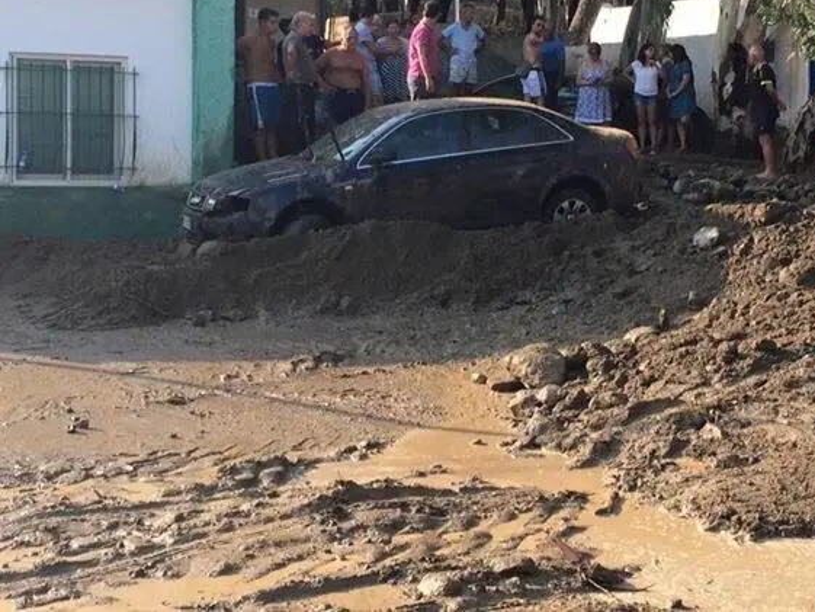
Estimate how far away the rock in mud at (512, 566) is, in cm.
607.0
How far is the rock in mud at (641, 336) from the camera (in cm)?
1039.1
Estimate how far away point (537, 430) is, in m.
8.648
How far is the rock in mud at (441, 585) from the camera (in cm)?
584.6
